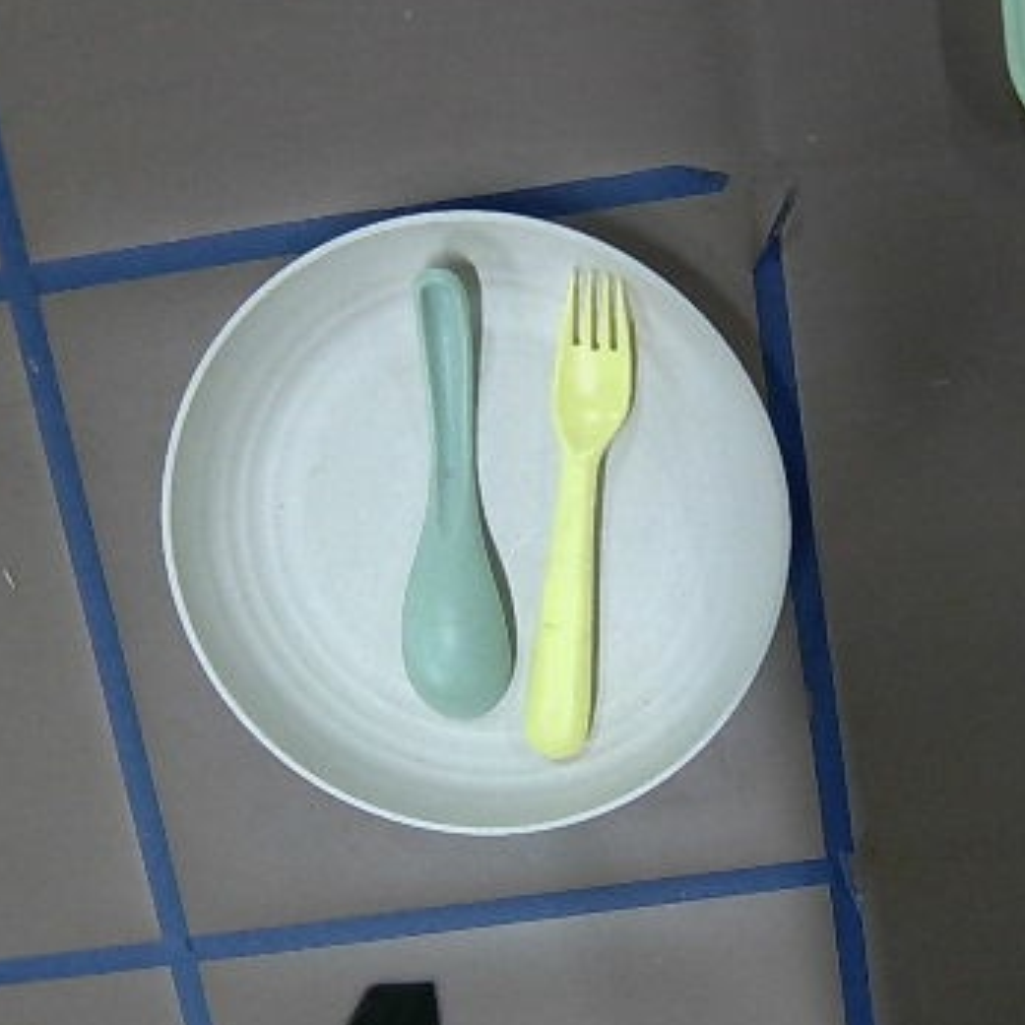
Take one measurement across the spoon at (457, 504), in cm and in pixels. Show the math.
True span ≈ 14.6 cm
Opposite edges: (457, 273), (457, 716)
Span in the image = 716 − 273 = 443 px
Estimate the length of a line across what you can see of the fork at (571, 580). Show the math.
True span ≈ 15.9 cm
Opposite edges: (552, 757), (605, 276)
Span in the image = √((605 − 552)² + (757 − 276)²) = 484 px
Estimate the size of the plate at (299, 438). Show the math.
True span ≈ 19.9 cm
Opposite edges: (163, 521), (787, 521)
Span in the image = 787 − 163 = 624 px
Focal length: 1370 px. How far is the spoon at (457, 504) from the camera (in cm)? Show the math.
Distance from the camera = focal length × true span ÷ span in the image = 1370 × 14.6 ÷ 443 = 45.2 cm
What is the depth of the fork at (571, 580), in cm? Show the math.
Distance from the camera = focal length × true span ÷ span in the image = 1370 × 15.9 ÷ 484 = 45.0 cm
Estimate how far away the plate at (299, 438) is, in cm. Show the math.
Distance from the camera = focal length × true span ÷ span in the image = 1370 × 19.9 ÷ 624 = 43.7 cm
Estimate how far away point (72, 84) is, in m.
0.426
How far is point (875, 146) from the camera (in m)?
0.428
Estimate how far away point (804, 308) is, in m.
0.439
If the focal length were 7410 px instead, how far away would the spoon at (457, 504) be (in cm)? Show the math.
Distance from the camera = focal length × true span ÷ span in the image = 7410 × 14.6 ÷ 443 = 244.2 cm
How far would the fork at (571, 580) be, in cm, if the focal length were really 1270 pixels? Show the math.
Distance from the camera = focal length × true span ÷ span in the image = 1270 × 15.9 ÷ 484 = 41.7 cm
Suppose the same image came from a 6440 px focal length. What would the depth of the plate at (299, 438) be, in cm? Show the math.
Distance from the camera = focal length × true span ÷ span in the image = 6440 × 19.9 ÷ 624 = 205.4 cm
